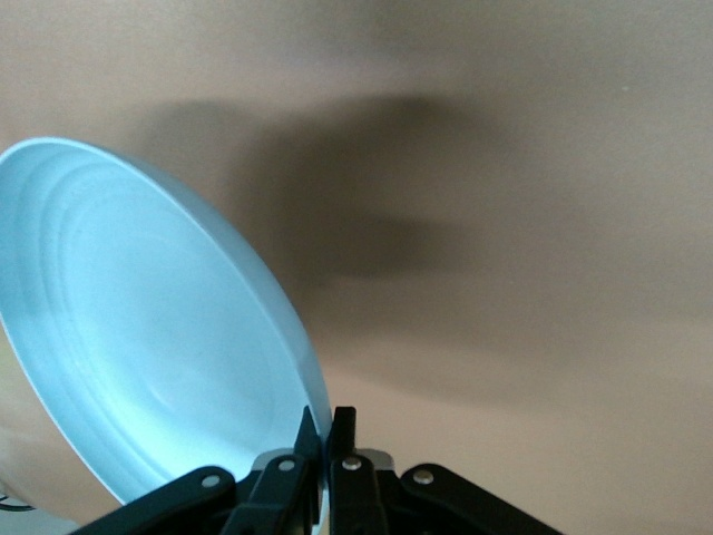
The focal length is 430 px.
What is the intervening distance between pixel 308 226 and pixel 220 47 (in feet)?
0.347

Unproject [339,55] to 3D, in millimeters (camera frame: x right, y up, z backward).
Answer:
(-9, 101, -202)

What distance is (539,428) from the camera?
29.3cm

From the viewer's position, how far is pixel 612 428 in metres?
0.273

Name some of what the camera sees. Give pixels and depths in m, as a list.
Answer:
- blue plate (145,336): 0.209 m

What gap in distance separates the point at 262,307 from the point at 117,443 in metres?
0.157

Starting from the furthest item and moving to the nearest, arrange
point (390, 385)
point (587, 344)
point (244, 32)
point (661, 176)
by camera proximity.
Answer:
point (390, 385) → point (587, 344) → point (244, 32) → point (661, 176)

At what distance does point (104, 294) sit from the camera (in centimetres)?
20.5

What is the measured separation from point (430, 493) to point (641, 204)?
0.167m

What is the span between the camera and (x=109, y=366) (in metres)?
0.223

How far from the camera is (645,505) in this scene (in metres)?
0.302

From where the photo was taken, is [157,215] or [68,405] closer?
[157,215]

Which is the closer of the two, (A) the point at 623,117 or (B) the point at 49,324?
(A) the point at 623,117

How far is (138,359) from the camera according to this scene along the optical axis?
0.715ft

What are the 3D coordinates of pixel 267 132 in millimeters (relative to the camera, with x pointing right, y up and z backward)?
(-50, 75, -236)

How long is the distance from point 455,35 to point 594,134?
7.4cm

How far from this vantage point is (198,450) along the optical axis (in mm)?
218

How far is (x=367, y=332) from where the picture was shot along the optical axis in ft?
0.970
